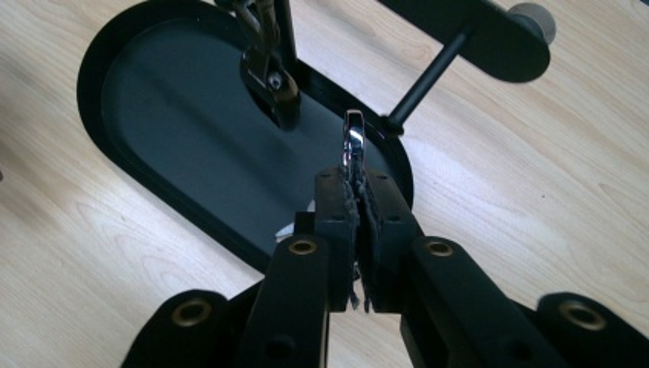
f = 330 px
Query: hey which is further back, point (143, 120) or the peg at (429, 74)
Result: point (143, 120)
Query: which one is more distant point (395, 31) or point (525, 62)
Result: point (395, 31)
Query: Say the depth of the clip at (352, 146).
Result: 11.4 cm
